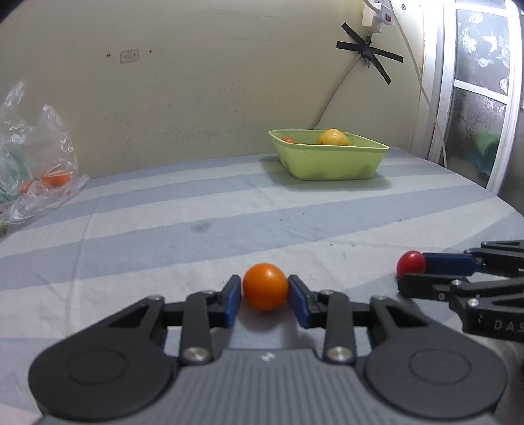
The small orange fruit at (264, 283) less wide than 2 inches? Yes.
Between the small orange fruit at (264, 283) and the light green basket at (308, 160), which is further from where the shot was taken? The light green basket.
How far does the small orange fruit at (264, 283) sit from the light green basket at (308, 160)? 0.233 metres.
